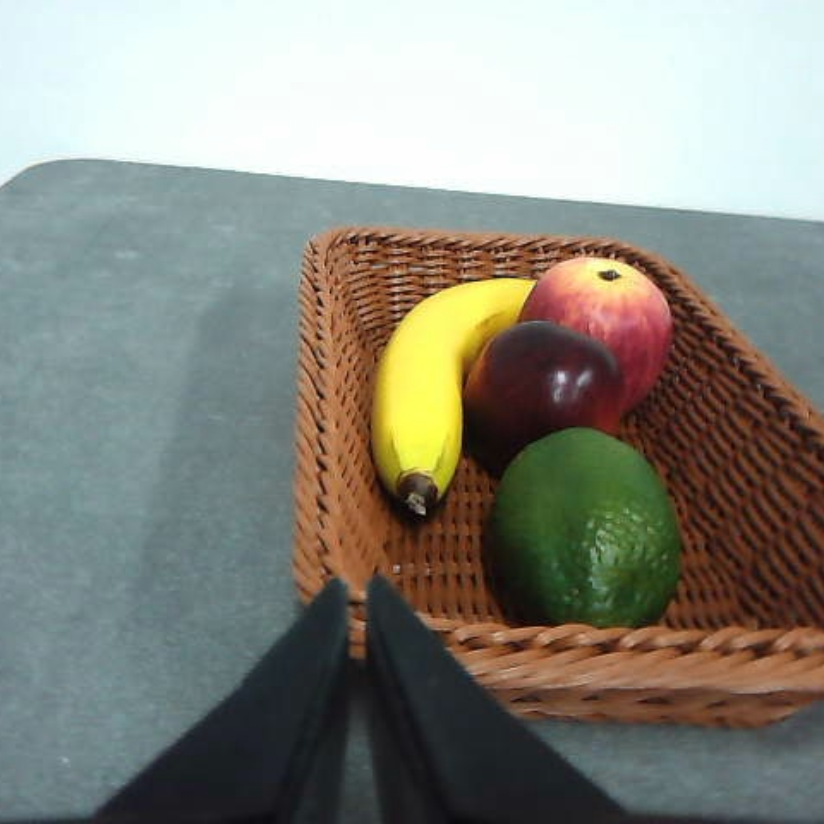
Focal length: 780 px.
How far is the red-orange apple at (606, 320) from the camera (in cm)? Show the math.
Physical size ≈ 6.8 cm
Edges: (551, 266), (659, 372)
Apparent size = √((659 − 551)² + (372 − 266)²) = 151 px
Distance from the camera = focal length × physical size / apparent size = 780 × 6.8 / 151 = 35.1 cm
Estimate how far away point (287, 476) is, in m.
0.336
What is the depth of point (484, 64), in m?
0.655
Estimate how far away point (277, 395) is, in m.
0.392
